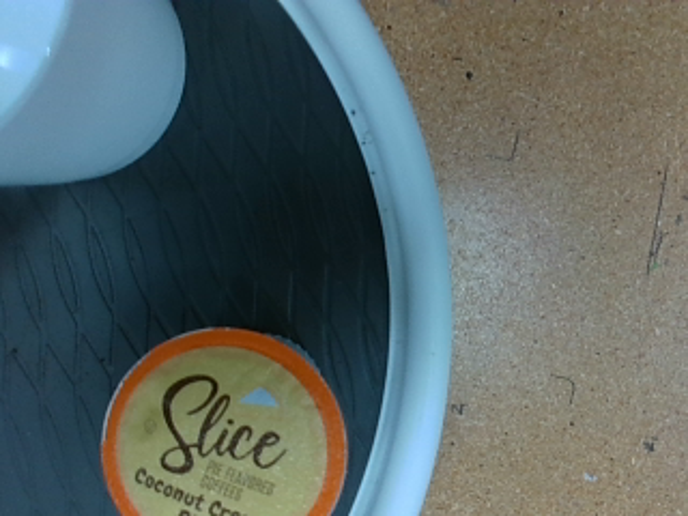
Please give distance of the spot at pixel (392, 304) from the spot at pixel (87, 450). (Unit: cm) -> 9.2 centimetres.
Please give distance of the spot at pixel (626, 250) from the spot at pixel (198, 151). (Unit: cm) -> 26.6 centimetres.
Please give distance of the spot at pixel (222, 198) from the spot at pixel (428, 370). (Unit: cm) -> 7.1 centimetres.
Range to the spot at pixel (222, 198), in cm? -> 17.8 centimetres.
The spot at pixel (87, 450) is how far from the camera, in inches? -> 7.1 inches.
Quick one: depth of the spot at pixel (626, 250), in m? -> 0.361 metres.
